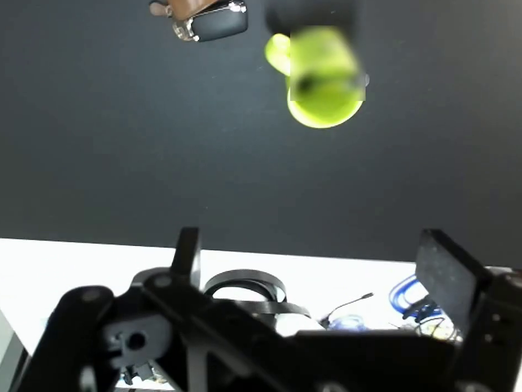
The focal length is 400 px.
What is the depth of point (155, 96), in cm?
57.8
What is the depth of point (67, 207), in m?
0.741
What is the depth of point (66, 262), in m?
0.862
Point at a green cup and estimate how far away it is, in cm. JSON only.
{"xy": [313, 57], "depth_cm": 46.7}
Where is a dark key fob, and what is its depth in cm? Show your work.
Location: (220, 21)
Endpoints: (175, 31), (246, 13)
Size in pixels = sqrt((246 - 175)^2 + (31 - 13)^2) = 73 px
Actual size: about 8.9 cm
Distance from the camera = focal length * actual size / size in pixels = 400 * 8.9 / 73 = 48.8 cm
